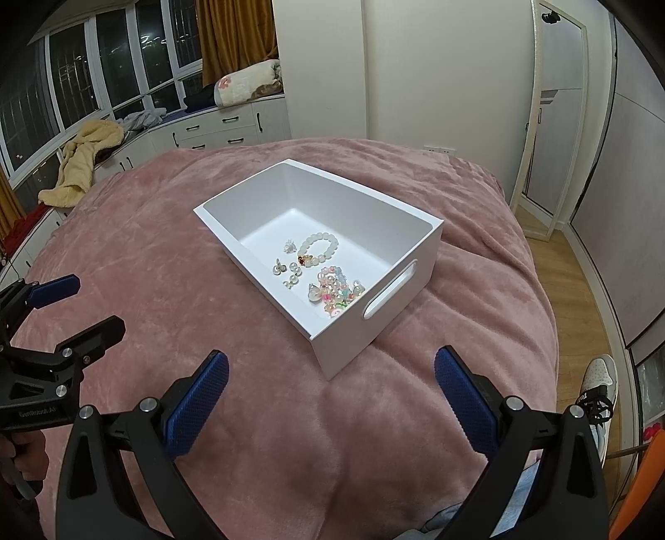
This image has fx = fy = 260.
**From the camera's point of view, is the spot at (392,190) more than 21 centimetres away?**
yep

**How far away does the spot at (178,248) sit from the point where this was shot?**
41.2 centimetres

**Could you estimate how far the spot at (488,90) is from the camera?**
78.9 centimetres

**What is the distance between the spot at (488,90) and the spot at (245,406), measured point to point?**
141.2 centimetres

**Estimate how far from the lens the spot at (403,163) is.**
51.0 centimetres

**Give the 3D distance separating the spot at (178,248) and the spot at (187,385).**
42.3 centimetres

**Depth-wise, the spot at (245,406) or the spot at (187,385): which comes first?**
the spot at (187,385)

